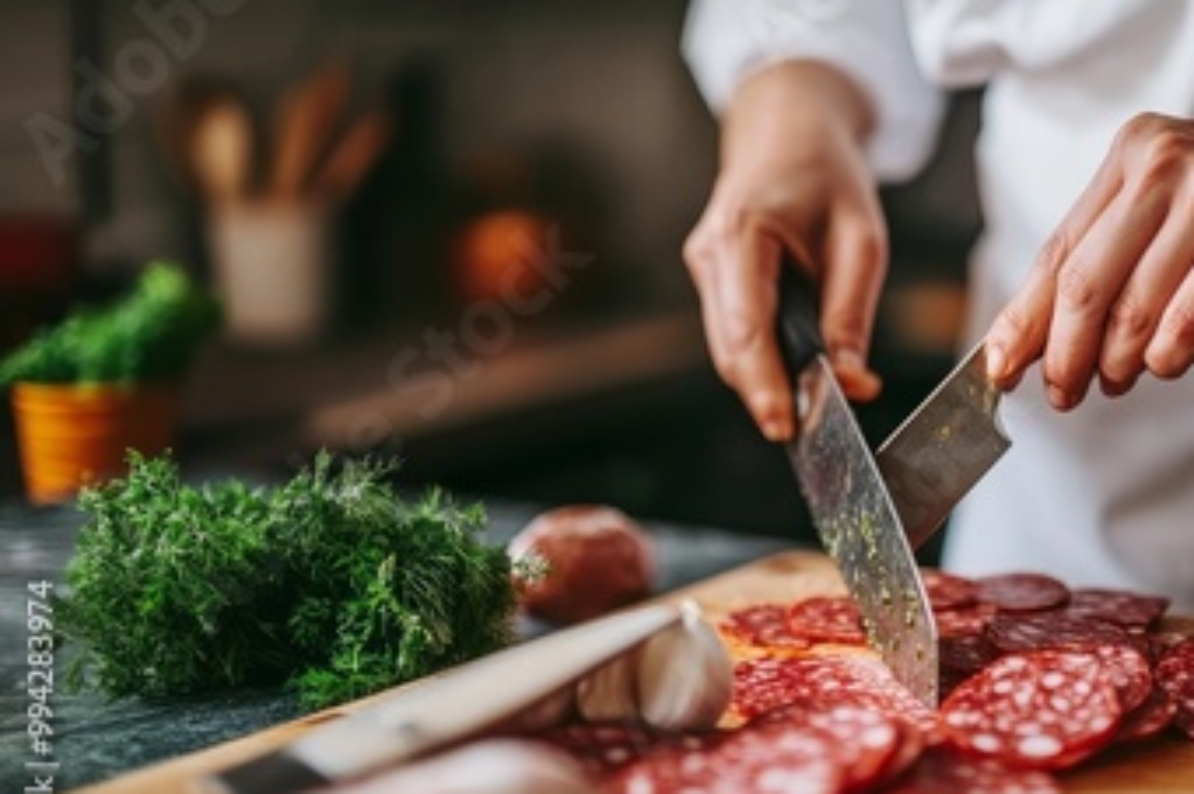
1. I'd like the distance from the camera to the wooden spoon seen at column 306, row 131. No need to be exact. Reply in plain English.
The wooden spoon seen at column 306, row 131 has a depth from the camera of 9 feet.
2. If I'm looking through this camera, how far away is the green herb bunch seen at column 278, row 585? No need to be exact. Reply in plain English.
In camera coordinates, the green herb bunch seen at column 278, row 585 has a depth of 5 feet.
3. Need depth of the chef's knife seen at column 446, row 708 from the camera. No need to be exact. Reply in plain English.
The chef's knife seen at column 446, row 708 appears at a camera distance of 4 feet.
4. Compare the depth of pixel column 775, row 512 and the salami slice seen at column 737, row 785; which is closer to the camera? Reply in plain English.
Of the two, pixel column 775, row 512 and the salami slice seen at column 737, row 785, the one nearest the camera is the salami slice seen at column 737, row 785.
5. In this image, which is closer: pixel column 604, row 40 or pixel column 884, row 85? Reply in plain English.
Of pixel column 604, row 40 and pixel column 884, row 85, the camera is closer to pixel column 884, row 85.
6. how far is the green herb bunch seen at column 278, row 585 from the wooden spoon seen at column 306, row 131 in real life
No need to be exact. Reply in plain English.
The 3D distance between the wooden spoon seen at column 306, row 131 and the green herb bunch seen at column 278, row 585 comes to 4 feet.
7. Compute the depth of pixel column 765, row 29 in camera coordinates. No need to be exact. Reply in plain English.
The distance from the camera to pixel column 765, row 29 is 6 feet.
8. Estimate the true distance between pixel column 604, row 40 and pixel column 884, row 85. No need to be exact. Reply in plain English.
Going straight from pixel column 604, row 40 to pixel column 884, row 85 covers 4 feet.
